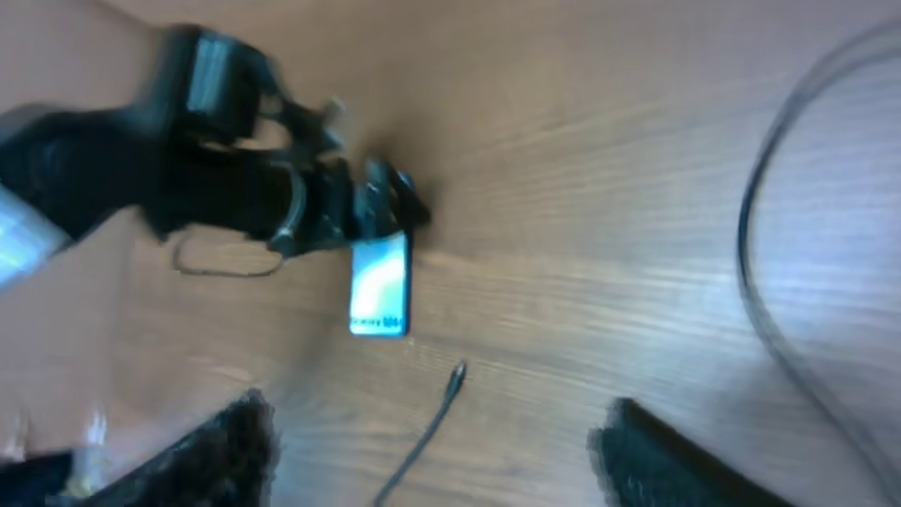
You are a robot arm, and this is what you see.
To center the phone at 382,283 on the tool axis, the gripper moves 7 cm left and 14 cm down.
